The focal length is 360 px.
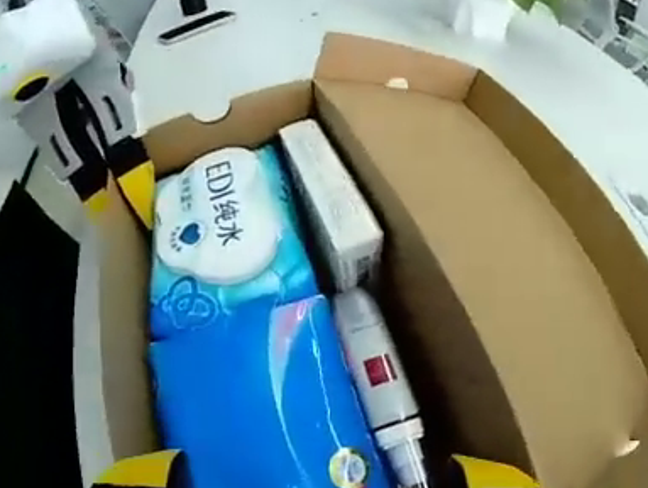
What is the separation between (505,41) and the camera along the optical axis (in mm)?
566

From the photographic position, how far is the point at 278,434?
0.133 metres

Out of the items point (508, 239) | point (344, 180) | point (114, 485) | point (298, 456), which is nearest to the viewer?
point (114, 485)

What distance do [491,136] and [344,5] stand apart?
1.920 ft

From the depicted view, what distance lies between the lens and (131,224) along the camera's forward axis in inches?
8.43

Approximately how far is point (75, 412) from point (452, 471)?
0.254 m

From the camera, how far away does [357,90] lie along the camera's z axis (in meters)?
0.247

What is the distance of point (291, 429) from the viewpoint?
0.441 ft

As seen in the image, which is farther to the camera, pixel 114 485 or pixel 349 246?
pixel 349 246

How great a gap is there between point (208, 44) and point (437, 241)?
584 mm

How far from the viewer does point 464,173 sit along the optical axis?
0.689 feet

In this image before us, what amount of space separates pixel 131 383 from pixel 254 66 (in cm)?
45.3

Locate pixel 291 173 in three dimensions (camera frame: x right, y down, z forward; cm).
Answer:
(-2.1, -4.8, 23.7)

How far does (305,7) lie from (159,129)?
61.2 cm

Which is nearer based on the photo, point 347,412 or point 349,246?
point 347,412

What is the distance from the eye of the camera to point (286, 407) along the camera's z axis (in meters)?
0.141

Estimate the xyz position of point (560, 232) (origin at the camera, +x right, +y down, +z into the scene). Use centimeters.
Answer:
(16.5, -1.4, 21.0)

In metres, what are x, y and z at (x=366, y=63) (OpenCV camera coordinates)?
(0.034, -0.141, 0.251)

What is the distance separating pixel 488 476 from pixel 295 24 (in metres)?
0.696

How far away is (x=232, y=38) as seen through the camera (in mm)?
552

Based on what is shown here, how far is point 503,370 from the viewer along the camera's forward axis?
0.393 feet

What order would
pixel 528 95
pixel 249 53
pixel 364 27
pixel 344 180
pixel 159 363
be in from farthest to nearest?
1. pixel 364 27
2. pixel 249 53
3. pixel 528 95
4. pixel 344 180
5. pixel 159 363

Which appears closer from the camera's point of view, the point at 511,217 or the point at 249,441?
the point at 249,441
